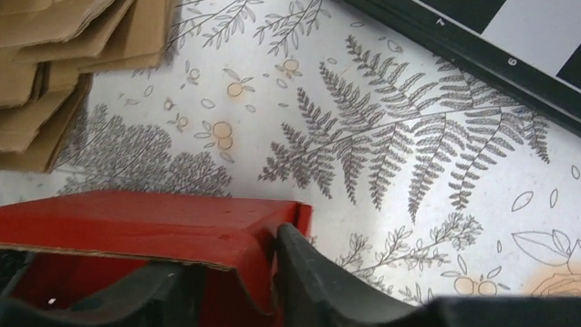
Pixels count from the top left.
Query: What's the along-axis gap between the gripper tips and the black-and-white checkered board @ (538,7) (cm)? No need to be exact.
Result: 9
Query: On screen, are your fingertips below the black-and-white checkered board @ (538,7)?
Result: yes
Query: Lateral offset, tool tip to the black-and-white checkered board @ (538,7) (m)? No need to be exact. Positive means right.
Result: +0.13
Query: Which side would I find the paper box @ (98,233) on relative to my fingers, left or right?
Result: left
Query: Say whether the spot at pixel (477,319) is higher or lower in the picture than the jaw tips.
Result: lower
